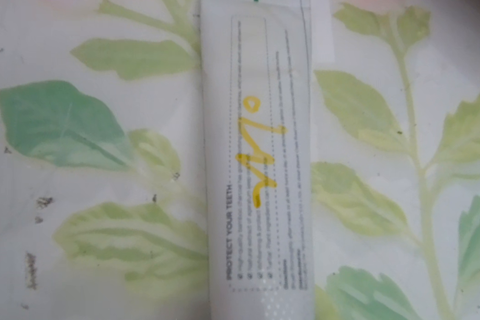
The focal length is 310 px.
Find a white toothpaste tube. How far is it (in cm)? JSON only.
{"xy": [254, 26], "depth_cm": 12.7}
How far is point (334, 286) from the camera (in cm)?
11.0
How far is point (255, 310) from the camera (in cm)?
9.0
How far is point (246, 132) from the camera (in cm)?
11.1
